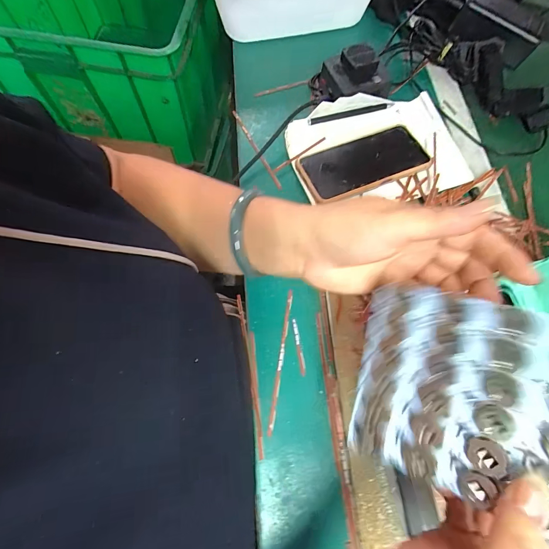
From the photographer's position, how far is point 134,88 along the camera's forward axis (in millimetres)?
638

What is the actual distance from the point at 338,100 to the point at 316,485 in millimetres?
447

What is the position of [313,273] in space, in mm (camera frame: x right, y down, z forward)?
(28, -1, 236)

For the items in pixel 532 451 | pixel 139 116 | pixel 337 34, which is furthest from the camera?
pixel 139 116

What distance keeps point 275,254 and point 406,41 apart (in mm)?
475

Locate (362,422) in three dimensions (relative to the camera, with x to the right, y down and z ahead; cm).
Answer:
(5.7, 9.6, 21.0)

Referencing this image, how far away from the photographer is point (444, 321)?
0.195 meters

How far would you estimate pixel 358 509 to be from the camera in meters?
0.284

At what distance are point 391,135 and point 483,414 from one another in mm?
363

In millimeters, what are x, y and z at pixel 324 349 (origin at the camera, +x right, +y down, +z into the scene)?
(53, 79, 343)

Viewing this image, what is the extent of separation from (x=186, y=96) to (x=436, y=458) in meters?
0.977

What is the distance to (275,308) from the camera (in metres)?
0.359

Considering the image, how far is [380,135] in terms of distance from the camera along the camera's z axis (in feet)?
1.417

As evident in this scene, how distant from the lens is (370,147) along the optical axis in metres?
0.426

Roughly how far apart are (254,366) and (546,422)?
0.233 m

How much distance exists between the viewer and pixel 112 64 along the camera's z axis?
592 millimetres

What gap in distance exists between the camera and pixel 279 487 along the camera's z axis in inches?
11.61

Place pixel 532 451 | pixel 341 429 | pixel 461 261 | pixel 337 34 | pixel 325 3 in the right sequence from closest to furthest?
1. pixel 532 451
2. pixel 461 261
3. pixel 341 429
4. pixel 325 3
5. pixel 337 34

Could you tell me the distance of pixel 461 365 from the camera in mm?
187

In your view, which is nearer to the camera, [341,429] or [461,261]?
[461,261]

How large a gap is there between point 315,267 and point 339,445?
184mm

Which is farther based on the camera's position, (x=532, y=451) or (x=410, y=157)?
(x=410, y=157)

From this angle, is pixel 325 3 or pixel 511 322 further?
pixel 325 3
